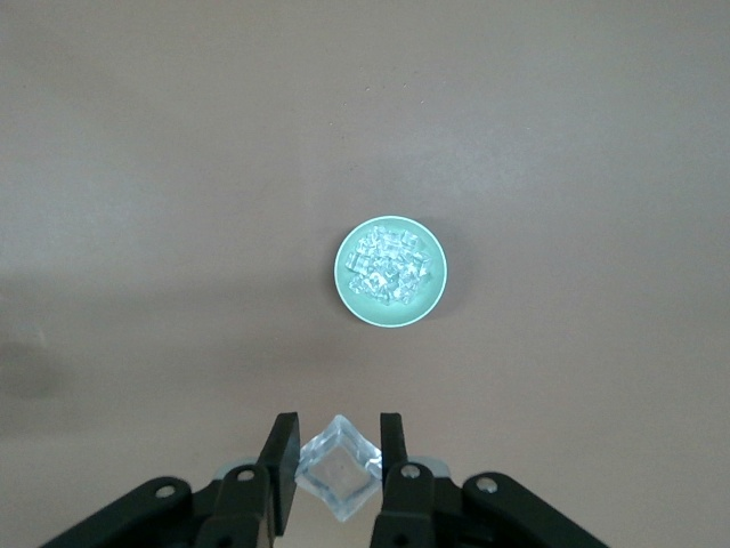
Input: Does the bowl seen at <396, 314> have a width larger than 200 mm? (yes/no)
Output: No
